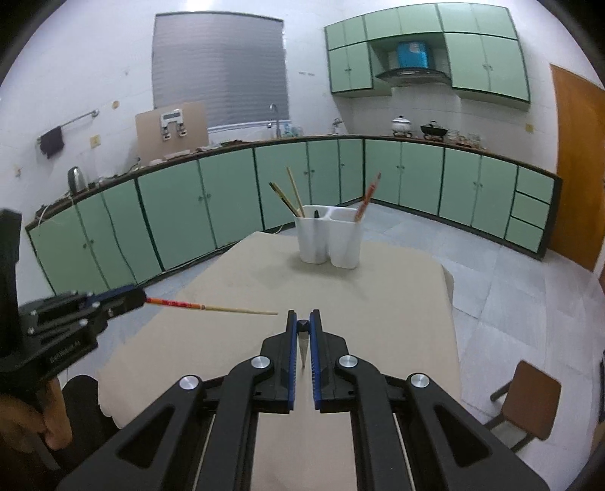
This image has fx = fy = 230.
> I'm checking: the white two-compartment holder further than 0.25 meters from the camera? Write 1 for yes and 0 for no.
1
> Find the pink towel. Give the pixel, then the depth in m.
Pink towel not found.
> Distance of the spot at pixel 169,192 from camera < 0.98 meters? Write 1 for yes and 0 for no.
0
> Can you estimate how far the spot at pixel 421,252 is from the spot at pixel 470,158?
About 1.71 meters.
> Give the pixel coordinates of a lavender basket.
No lavender basket in this image.
